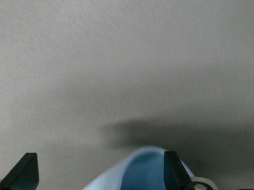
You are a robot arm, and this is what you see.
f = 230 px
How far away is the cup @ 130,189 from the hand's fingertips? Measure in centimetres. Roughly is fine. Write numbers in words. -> three centimetres
